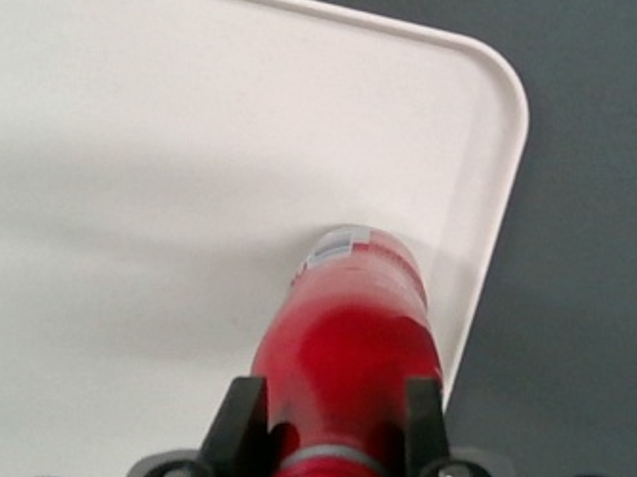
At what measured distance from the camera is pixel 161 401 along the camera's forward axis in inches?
12.18

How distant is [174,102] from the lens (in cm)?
26.4

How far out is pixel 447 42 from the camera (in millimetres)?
254

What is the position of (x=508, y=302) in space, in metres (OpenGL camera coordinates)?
(0.075, -0.025, -0.289)

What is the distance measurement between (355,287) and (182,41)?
0.394 feet

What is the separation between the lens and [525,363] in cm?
29.7

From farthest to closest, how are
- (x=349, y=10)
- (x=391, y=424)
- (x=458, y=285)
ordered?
(x=458, y=285) > (x=349, y=10) > (x=391, y=424)

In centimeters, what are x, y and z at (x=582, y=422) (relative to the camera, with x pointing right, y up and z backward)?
(11.0, -7.6, -30.5)

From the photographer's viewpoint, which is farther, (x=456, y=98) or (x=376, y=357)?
(x=456, y=98)

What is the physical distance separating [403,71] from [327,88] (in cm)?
2.8

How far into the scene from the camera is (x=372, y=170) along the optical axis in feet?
0.886

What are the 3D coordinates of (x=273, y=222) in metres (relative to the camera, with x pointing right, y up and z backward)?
(-0.016, 0.007, -0.280)

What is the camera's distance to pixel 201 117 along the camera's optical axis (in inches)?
10.47

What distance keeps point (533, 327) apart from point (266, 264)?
108 mm

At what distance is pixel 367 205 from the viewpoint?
27.5cm

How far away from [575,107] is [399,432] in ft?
0.538

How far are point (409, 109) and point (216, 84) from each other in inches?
2.74

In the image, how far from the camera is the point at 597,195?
0.271 metres

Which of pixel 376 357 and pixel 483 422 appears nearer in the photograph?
pixel 376 357

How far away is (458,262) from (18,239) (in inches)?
6.58

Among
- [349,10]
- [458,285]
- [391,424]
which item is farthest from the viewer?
[458,285]

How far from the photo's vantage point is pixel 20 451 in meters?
0.321
